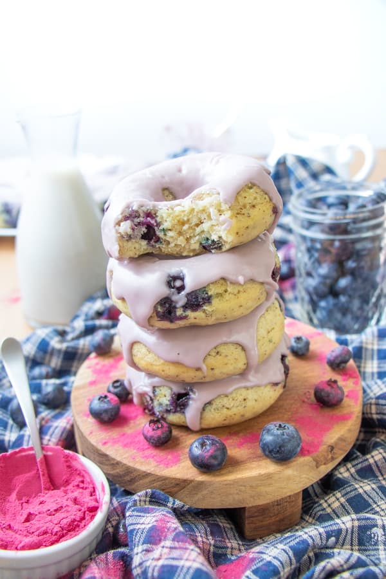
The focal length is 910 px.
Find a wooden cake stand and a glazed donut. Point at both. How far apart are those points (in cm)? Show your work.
Wooden cake stand: at (246, 463), depth ≈ 43.3 cm
Glazed donut: at (190, 207), depth ≈ 41.5 cm
Gap in the image plane ≈ 12.3 cm
Depth gap = 43.3 − 41.5 = 1.8 cm
Distance = √(gap in the image plane² + depth gap²) = √(12.3² + 1.8²) = 12.4 cm
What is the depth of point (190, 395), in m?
0.455
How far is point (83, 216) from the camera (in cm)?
61.6
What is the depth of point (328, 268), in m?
0.597
